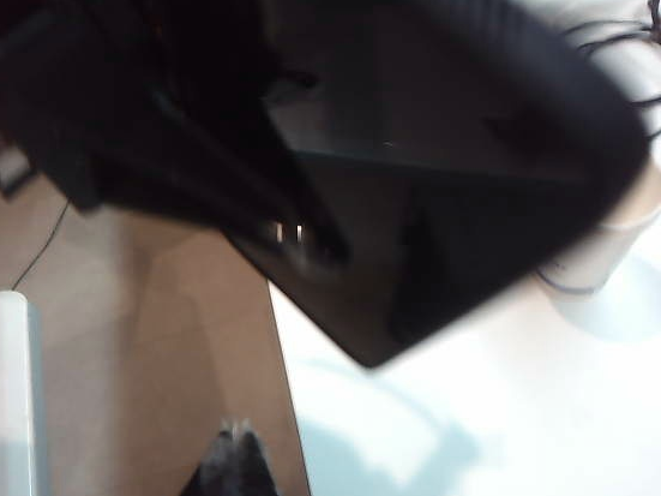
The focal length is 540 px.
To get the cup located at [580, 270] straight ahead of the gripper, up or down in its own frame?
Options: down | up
down
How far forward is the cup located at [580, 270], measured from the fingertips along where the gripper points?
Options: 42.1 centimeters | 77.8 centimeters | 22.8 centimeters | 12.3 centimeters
22.8 centimeters
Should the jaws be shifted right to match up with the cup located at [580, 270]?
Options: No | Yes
Yes
